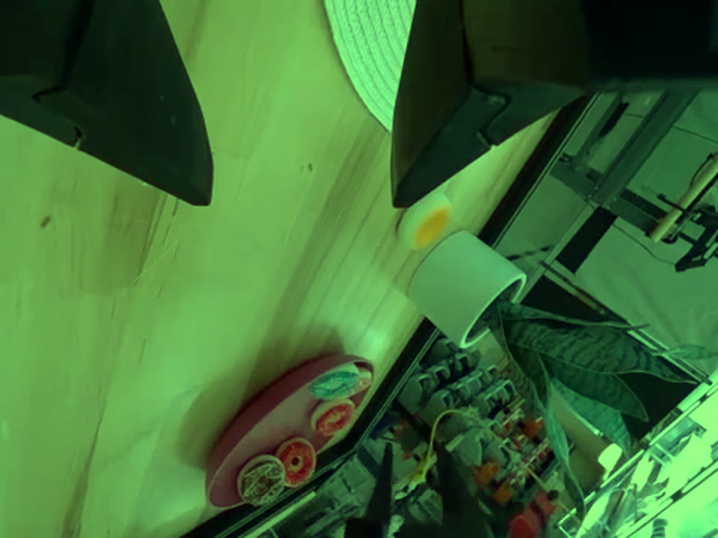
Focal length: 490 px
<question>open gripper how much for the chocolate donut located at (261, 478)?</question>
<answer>Best guess: 0.047 m.</answer>
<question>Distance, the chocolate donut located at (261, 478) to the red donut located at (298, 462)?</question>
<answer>My estimate is 0.052 m.</answer>
